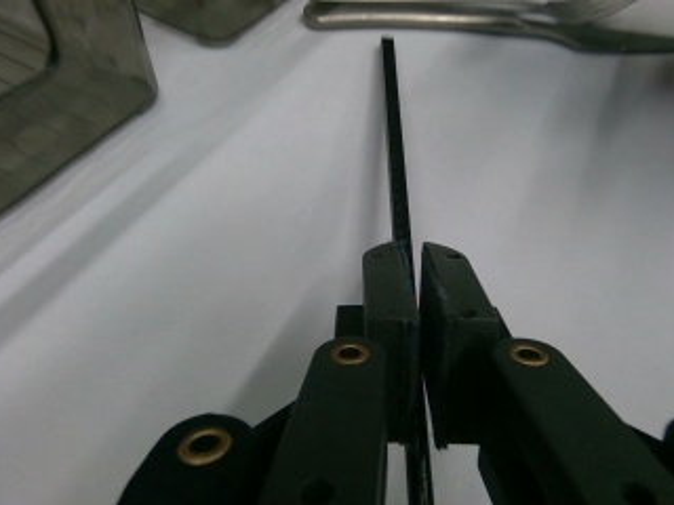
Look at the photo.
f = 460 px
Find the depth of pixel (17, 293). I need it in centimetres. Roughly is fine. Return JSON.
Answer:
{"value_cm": 13}
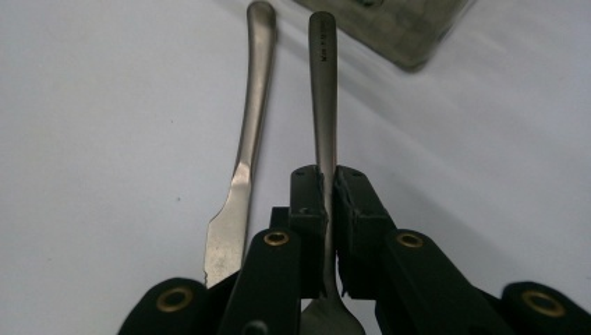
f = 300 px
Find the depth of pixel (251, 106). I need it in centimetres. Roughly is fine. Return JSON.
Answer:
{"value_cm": 18}
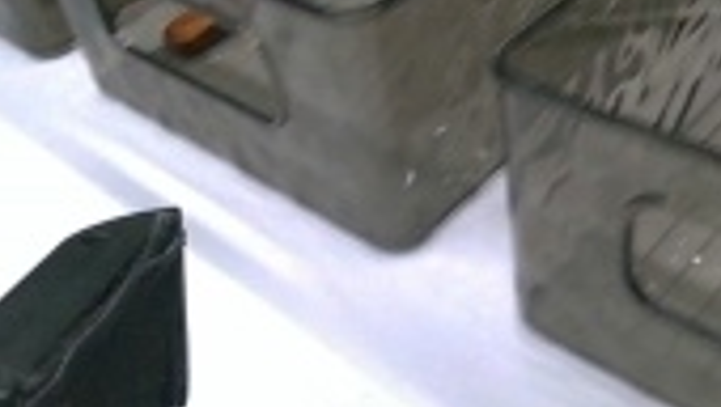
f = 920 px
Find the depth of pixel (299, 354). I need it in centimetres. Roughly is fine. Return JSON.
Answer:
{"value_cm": 23}
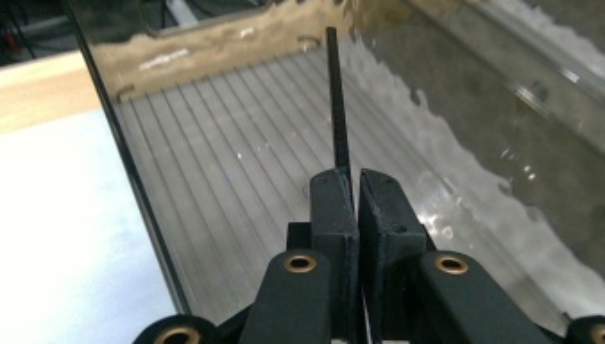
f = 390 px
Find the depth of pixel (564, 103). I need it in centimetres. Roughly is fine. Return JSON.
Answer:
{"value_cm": 17}
